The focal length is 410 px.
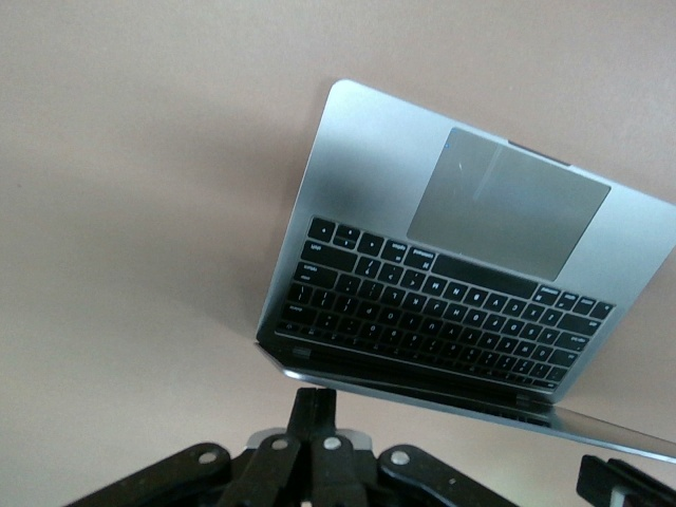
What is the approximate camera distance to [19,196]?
10.65 inches

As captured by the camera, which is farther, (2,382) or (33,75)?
(2,382)

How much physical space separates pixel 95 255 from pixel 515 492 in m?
0.492

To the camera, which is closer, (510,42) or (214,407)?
(510,42)

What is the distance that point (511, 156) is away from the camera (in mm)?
284

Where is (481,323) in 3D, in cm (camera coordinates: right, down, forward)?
(11.8, 5.5, 34.5)

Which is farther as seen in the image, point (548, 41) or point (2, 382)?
point (2, 382)

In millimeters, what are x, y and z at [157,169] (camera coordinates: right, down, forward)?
(-122, -59, 272)

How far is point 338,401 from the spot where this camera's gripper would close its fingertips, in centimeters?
22.5

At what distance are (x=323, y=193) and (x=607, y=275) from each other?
246 millimetres

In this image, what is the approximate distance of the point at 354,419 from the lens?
1.274ft

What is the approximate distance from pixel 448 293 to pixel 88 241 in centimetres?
27.1

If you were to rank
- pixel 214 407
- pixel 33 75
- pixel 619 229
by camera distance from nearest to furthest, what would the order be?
1. pixel 33 75
2. pixel 619 229
3. pixel 214 407

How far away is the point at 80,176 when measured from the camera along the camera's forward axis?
0.269 m

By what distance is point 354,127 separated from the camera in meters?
0.266

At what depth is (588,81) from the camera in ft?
0.893

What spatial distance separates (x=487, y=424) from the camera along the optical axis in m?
0.408

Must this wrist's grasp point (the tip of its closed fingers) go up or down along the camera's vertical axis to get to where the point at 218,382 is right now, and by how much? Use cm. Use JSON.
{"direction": "down", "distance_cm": 4.6}

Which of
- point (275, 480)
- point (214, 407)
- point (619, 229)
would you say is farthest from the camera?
point (214, 407)

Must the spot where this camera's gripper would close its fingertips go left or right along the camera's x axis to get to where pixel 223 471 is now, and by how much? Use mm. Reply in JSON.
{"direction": "left", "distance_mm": 21}

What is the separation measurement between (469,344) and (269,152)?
0.230m

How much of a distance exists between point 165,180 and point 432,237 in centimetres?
19.3

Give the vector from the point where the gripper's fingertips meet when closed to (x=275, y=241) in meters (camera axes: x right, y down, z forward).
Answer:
(-0.038, -0.075, 0.138)

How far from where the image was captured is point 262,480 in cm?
9.6

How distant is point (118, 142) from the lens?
0.262 meters

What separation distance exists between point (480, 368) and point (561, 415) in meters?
0.078

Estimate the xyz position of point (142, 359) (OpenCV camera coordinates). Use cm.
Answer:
(-16.5, 8.4, 33.6)
